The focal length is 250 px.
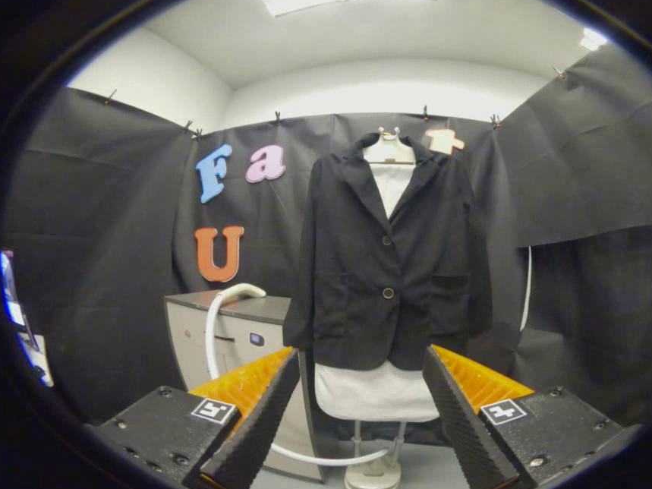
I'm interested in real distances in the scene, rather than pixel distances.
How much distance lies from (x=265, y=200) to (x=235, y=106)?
3.460ft

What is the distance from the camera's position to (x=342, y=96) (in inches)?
48.29

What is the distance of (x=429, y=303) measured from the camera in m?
0.453

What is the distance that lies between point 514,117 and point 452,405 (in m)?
1.246

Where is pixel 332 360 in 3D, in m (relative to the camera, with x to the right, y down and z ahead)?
(0.006, 0.281, 0.466)

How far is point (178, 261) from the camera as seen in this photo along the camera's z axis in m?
1.119

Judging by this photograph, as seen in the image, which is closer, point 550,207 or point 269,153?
point 550,207

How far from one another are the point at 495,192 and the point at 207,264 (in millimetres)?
1416

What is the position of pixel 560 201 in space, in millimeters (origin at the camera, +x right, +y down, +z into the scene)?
(785, -189, 528)

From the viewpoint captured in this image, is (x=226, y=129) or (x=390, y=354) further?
(x=226, y=129)

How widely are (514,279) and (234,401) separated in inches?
42.82

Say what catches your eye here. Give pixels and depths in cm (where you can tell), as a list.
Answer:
- white garment [376, 392]: 43.4 cm
- grey cabinet [231, 335]: 57.9 cm
- mannequin stand [373, 475]
- dark jacket [390, 259]: 49.7 cm

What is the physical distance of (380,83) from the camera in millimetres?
1203

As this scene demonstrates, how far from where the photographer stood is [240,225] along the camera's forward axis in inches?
43.59

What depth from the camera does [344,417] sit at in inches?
17.09

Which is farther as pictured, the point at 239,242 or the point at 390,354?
the point at 239,242

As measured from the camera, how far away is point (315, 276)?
536mm

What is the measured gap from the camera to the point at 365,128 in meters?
1.054
